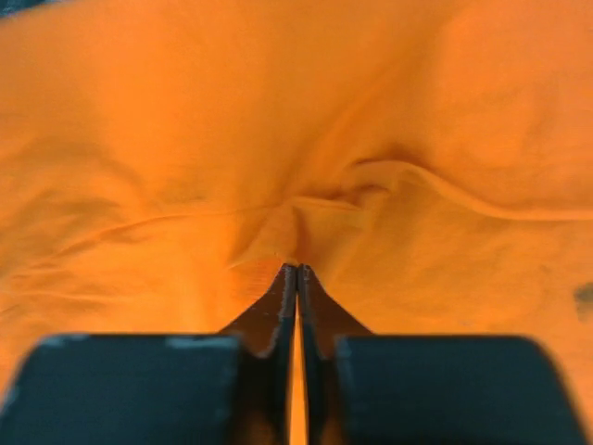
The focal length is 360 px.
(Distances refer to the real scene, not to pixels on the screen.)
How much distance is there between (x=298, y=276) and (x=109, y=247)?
10.6cm

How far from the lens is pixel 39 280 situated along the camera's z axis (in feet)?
0.631

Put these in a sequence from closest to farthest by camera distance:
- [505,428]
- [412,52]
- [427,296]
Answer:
[505,428] → [412,52] → [427,296]

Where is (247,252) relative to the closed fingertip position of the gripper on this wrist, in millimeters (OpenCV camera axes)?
(-22, -7, 17)

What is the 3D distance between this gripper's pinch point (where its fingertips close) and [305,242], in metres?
0.017

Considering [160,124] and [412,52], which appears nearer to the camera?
[412,52]

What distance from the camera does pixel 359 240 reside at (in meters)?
0.154

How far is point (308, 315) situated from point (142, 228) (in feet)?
0.377

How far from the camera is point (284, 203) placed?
6.26 inches

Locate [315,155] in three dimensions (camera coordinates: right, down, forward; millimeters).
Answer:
(6, -29, 150)

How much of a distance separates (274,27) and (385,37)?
0.042 meters

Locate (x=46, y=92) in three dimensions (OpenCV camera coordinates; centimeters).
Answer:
(-11.4, -6.1, 16.2)

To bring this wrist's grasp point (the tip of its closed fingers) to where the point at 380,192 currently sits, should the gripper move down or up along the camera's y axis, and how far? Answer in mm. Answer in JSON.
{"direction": "up", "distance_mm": 33}

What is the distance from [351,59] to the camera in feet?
0.451

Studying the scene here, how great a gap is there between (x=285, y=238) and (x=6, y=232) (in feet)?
0.484

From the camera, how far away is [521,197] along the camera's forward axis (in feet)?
0.457

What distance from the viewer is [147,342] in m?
0.034

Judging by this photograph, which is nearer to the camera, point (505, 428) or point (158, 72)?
point (505, 428)

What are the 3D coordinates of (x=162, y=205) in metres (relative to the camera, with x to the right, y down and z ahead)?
(-0.064, -0.010, 0.169)

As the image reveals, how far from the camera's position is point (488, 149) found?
138mm

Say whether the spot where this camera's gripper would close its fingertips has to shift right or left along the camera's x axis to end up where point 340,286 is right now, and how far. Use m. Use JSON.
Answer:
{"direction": "right", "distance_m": 0.020}

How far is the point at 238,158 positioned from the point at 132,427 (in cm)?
13.6

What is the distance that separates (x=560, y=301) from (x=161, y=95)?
0.615 ft

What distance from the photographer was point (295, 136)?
5.95 inches

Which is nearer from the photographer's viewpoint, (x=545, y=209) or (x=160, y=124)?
(x=545, y=209)

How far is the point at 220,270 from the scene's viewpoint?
174mm

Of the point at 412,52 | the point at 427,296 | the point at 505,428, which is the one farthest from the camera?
the point at 427,296
